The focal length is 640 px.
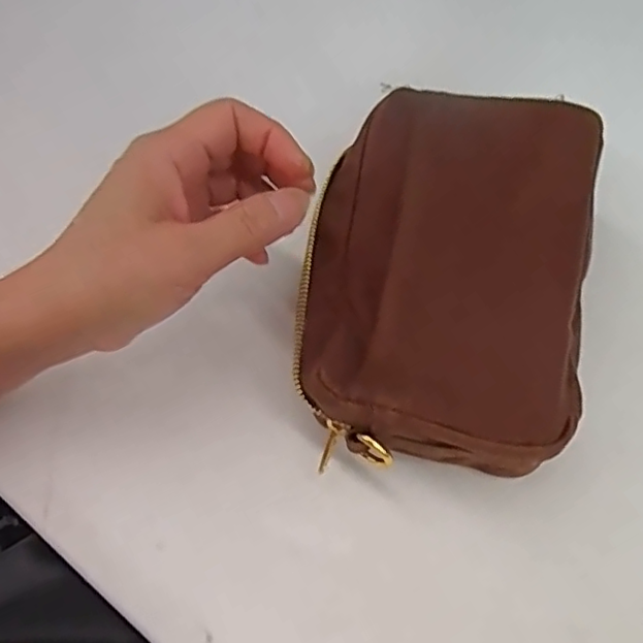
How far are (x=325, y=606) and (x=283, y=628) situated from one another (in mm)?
21

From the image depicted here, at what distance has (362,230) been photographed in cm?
31.0

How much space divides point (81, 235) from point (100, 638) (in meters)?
0.29

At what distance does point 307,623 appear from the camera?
282mm

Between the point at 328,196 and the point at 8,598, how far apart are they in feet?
1.09

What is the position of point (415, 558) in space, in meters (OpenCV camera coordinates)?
(0.043, 0.108, 0.292)

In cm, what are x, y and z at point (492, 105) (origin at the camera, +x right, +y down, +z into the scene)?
(8.7, -10.9, 32.5)

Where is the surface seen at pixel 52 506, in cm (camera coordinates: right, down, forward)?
(-12.1, 8.3, 28.6)

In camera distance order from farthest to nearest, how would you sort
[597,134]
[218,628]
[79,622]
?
[79,622] > [597,134] > [218,628]

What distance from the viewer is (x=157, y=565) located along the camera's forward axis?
28.5 cm

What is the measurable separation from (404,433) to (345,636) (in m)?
0.10

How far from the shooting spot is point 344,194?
0.33 m

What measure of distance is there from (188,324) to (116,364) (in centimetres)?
4.2

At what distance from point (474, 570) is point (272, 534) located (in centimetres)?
9.2

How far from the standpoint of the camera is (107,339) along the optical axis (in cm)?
26.6

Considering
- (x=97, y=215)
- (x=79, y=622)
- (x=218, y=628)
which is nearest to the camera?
(x=97, y=215)

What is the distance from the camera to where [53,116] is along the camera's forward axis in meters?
0.56

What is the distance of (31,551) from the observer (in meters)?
0.45

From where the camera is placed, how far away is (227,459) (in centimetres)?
30.0

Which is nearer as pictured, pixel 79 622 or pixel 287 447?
pixel 287 447

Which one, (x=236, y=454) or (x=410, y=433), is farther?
(x=236, y=454)

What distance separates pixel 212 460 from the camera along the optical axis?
0.980 ft

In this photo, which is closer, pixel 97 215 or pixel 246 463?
pixel 97 215
